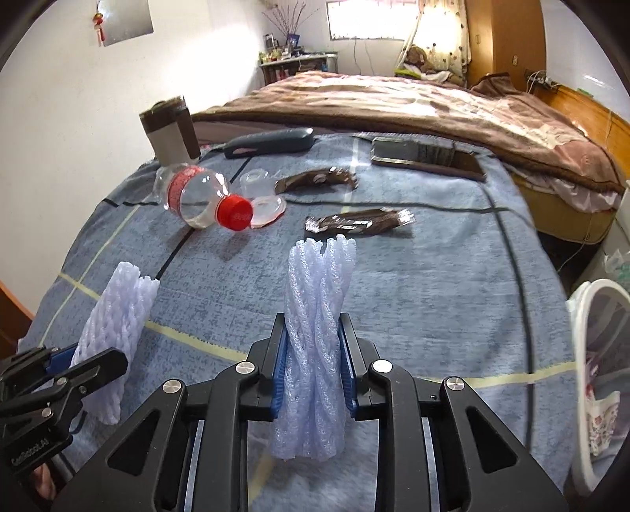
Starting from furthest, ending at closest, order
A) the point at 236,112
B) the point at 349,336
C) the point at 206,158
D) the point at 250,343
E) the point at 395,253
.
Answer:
the point at 236,112 → the point at 206,158 → the point at 395,253 → the point at 250,343 → the point at 349,336

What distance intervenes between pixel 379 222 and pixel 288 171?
14.7cm

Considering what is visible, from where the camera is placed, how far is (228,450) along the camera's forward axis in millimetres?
43

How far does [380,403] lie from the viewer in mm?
65

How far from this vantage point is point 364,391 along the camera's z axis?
0.229ft

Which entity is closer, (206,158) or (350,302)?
(350,302)

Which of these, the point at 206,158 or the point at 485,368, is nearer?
the point at 485,368

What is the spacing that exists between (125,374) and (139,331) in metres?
0.032

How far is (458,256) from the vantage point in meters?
0.165

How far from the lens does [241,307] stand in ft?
0.544

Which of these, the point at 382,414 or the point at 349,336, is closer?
the point at 382,414

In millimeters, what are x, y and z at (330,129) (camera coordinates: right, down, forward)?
(61, -352, 577)

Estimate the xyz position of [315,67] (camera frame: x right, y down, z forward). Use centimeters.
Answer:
(7.9, -192.6, 183.8)

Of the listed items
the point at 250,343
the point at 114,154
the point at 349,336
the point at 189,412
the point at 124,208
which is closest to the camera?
the point at 189,412

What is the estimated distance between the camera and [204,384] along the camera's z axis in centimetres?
7.2

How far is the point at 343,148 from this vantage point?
30.8cm

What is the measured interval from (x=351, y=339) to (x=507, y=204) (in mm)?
233

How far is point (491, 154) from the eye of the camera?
0.269 m

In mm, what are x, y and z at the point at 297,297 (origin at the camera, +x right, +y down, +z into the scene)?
(-5, 16, 112)

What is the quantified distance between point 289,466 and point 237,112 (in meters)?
0.776

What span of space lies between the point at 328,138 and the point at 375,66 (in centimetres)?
252.7

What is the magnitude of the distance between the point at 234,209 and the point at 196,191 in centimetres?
5.1

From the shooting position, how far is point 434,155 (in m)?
0.271
